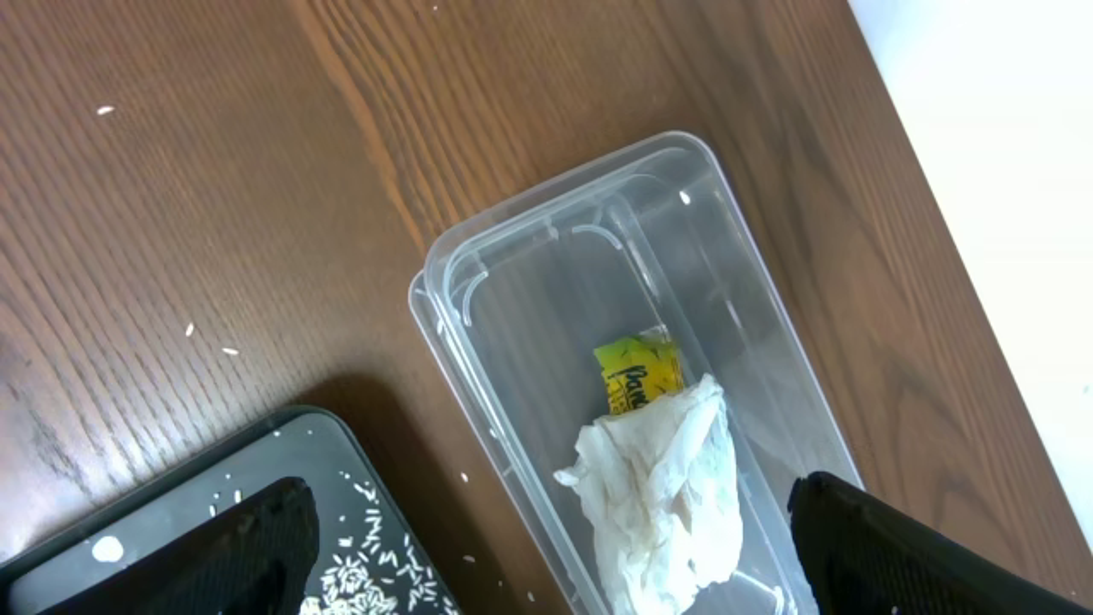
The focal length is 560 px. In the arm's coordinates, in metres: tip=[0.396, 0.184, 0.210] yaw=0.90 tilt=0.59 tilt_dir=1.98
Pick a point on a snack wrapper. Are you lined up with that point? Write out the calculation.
Snack wrapper: pixel (637, 371)
Where the gripper would land: (427, 392)
Error right in the picture ≈ 0.115 m
Error up in the picture ≈ 0.012 m
Picture right, in the arm's axes = (cos(yaw), sin(yaw)) = (cos(0.90), sin(0.90)) = (0.622, 0.783)
Picture up, in the arm's axes = (-sin(yaw), cos(yaw)) = (-0.783, 0.622)
Move = error right * picture right + error up * picture up = 0.115 * (0.622, 0.783) + 0.012 * (-0.783, 0.622) = (0.062, 0.098) m
Target = tip + move = (0.396, 0.184) + (0.062, 0.098) = (0.458, 0.282) m
Distance to move = sqrt(0.062^2 + 0.098^2) = 0.116 m
Lined up (within 0.02 m)? 0.116 >= 0.02, so no
